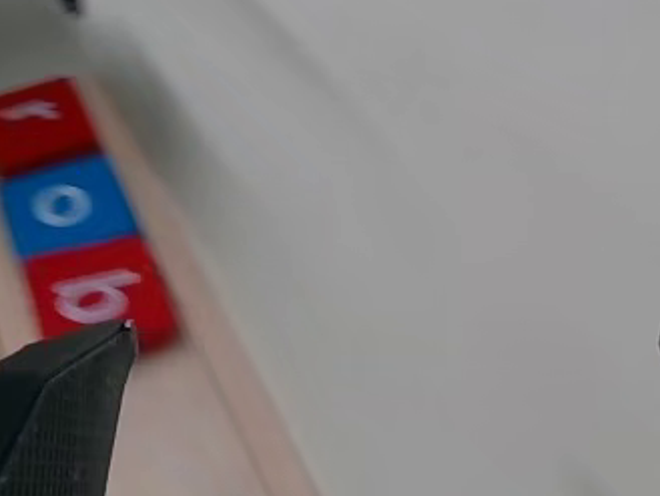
<question>If each object's y is its pixel distance from the top edge of the image, which is farther from zero, the blue block at 67,205 or the red block at 37,125?</question>
<answer>the blue block</answer>
<question>Suppose the image is mirrored top-to-bottom; is the red block at 37,125 then positioned lower in it than the blue block at 67,205?</question>
<answer>yes</answer>
